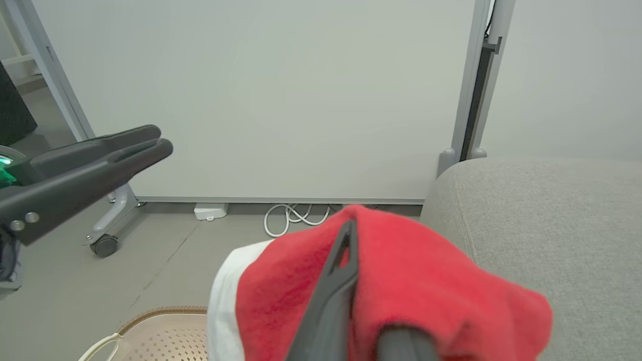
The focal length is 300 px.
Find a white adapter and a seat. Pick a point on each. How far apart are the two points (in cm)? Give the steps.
White adapter: pixel (210, 211), depth: about 92.5 cm
Seat: pixel (619, 253), depth: about 29.0 cm
Gap in the image plane: about 73.6 cm
Depth gap = 92.5 - 29.0 = 63.5 cm
Total distance = sqrt(gap in the image plane^2 + depth gap^2) = sqrt(73.6^2 + 63.5^2) = 97.2 cm
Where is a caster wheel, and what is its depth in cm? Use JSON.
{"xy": [104, 244], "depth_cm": 79.1}
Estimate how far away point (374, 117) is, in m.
0.73
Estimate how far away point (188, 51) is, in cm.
65.3
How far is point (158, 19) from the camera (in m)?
0.61
